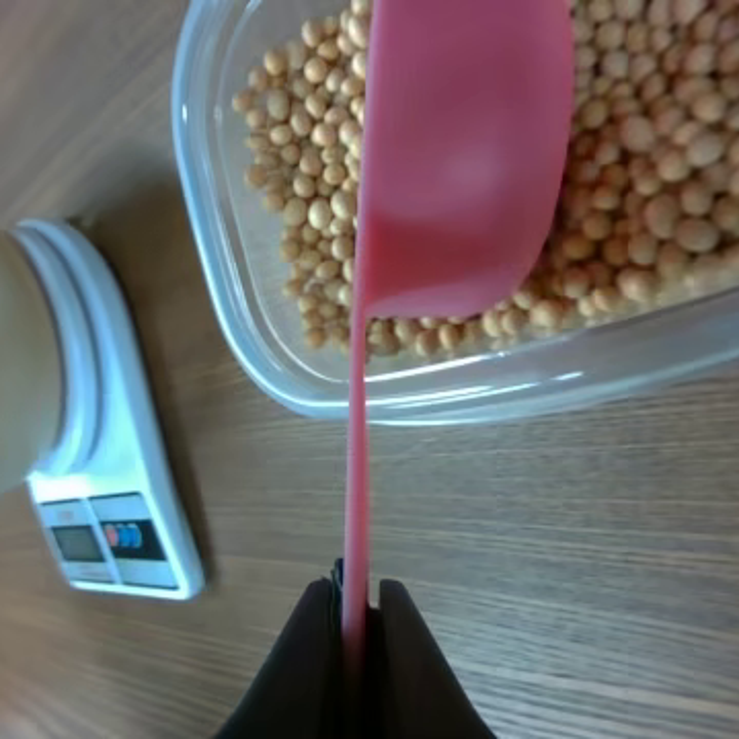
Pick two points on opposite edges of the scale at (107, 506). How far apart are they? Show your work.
Real span: about 21.1 cm
Edge pixels: (27, 220), (134, 593)
Span in the image = sqrt((134 - 27)^2 + (593 - 220)^2) = 388 px
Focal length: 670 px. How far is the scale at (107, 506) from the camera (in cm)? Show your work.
Depth = focal length * real span / span in the image = 670 * 21.1 / 388 = 36.4 cm
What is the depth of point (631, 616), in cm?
19.4
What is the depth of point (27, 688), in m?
0.584
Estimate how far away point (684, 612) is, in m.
0.183
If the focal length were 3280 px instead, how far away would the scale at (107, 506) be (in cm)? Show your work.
Depth = focal length * real span / span in the image = 3280 * 21.1 / 388 = 178.4 cm
